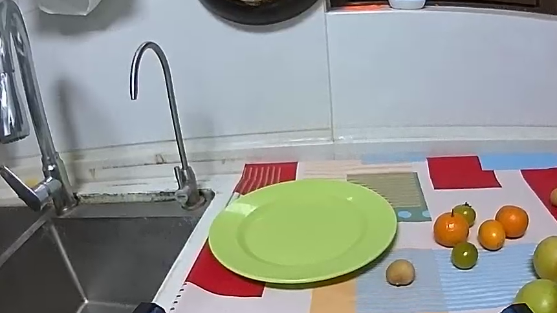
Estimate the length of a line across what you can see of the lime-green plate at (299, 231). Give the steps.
True size ≈ 22.1 cm
Opposite edges: (208, 240), (396, 222)
Size in pixels = √((396 − 208)² + (240 − 222)²) = 189 px
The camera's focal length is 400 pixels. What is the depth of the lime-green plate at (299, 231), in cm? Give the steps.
Distance from the camera = focal length × true size ÷ size in pixels = 400 × 22.1 ÷ 189 = 46.8 cm
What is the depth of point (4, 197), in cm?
68.8
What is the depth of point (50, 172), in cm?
58.0
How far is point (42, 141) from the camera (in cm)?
55.7
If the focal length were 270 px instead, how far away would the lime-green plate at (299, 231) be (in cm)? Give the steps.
Distance from the camera = focal length × true size ÷ size in pixels = 270 × 22.1 ÷ 189 = 31.6 cm
